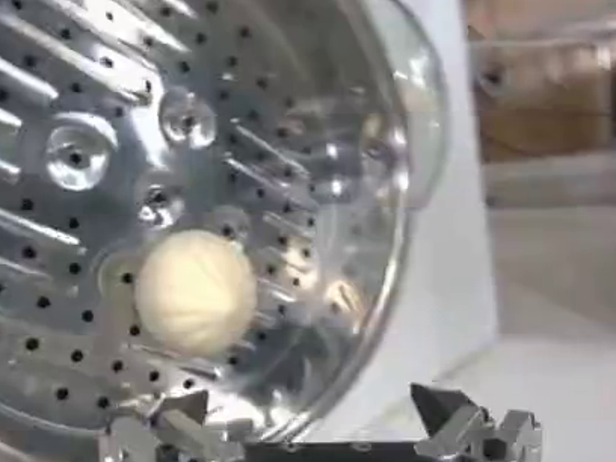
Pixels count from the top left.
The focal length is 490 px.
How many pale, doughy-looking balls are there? Just one
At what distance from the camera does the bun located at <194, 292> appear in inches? Approx. 10.7 inches.
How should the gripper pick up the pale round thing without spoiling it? Close the jaws gently around its sides, since it looks soft and could be squashed.
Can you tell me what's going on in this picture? A gripper is over a shiny metal steamer-like pan full of small holes, with a round cream-colored bun-like item resting in it on a white surface.
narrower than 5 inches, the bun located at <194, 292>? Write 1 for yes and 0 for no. 1
